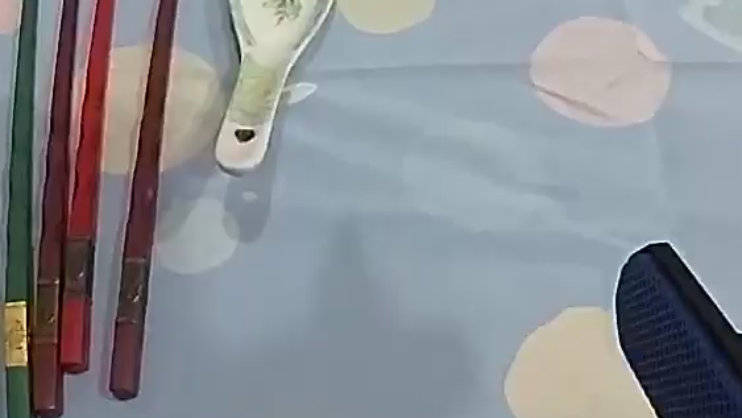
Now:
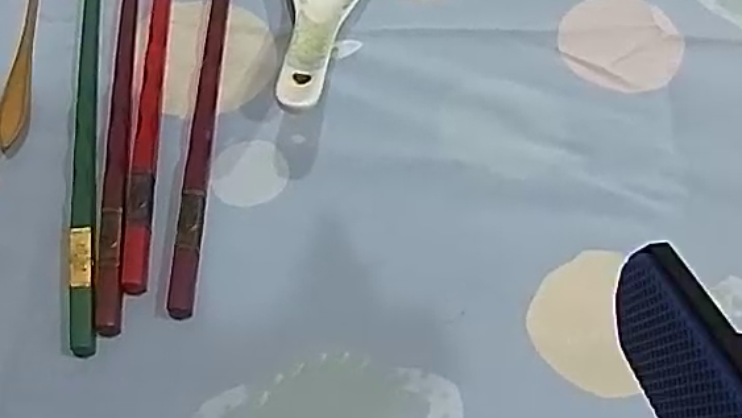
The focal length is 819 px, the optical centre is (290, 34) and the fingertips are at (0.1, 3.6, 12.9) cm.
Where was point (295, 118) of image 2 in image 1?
[241, 178]
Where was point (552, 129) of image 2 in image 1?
[529, 173]
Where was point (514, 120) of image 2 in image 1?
[486, 164]
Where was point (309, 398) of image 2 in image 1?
out of view
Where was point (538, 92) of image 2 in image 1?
[512, 132]
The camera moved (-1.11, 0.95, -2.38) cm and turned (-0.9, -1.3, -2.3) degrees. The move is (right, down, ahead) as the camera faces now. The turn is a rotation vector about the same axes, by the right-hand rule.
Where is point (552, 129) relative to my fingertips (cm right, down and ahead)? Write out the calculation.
In image 1: (529, 173)
Lens distortion: small
Corrected for the turn = (529, 173) rotated by (0.9, 1.3, 2.3) degrees = (543, 171)
Shift in y = 171 − 129 = 42 px
Pixels from centre = 171 − 34 = 137 px
Depth = (focal length × move down − pixels from centre × move ahead) / shift = (819 × 0.95 − 137 × (-2.38)) / 42 = (778.05 − (-326.06)) / 42 = 1104.11 / 42 = 26.3 cm
Right of the camera ≈ 8.8 cm
Down from the camera ≈ 3.2 cm
Offset = (right, down, depth) − fingertips = (8.8, 3.2, 26.3) − (0.1, 3.6, 12.9) = (8.7, -0.4, 13.4) cm
Would closing now pinch that exact spot? no
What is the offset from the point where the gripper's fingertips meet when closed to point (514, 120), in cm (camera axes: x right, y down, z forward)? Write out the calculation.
In image 1: (486, 164)
Lens distortion: small
Corrected for the turn = (486, 164) rotated by (0.9, 1.3, 2.3) degrees = (500, 160)
Shift in y = 160 − 120 = 40 px
Pixels from centre = 160 − 34 = 126 px
Depth = (focal length × move down − pixels from centre × move ahead) / shift = (819 × 0.95 − 126 × (-2.38)) / 40 = (778.05 − (-299.88)) / 40 = 1077.93 / 40 = 26.9 cm
Right of the camera ≈ 7.6 cm
Down from the camera ≈ 2.9 cm
Offset = (right, down, depth) − fingertips = (7.6, 2.9, 26.9) − (0.1, 3.6, 12.9) = (7.5, -0.7, 14.0) cm
Would closing now pinch that exact spot? no
